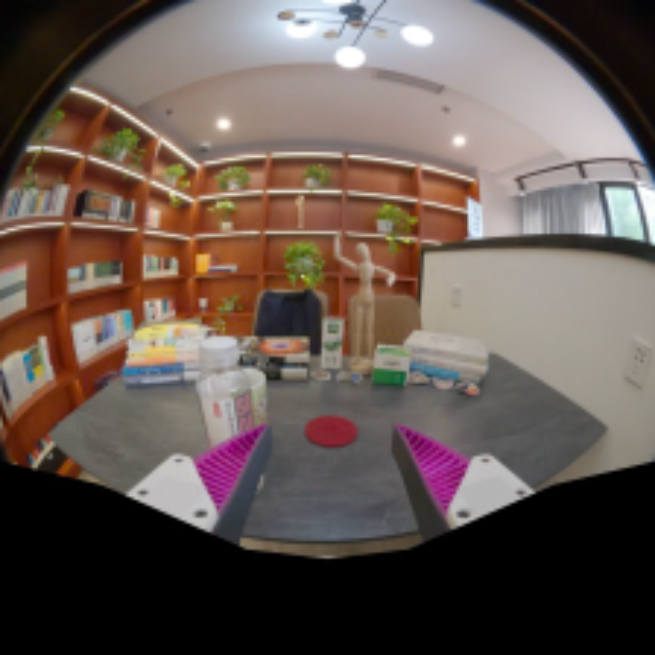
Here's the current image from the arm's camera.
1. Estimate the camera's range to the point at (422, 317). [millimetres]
1541 mm.
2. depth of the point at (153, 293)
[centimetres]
200.7 cm.
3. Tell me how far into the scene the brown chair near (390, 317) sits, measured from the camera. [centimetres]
126.1 cm.
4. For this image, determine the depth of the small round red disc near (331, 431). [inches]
15.9 in.
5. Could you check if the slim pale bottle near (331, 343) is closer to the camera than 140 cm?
Yes.
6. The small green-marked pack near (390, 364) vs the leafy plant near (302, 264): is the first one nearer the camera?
Yes.
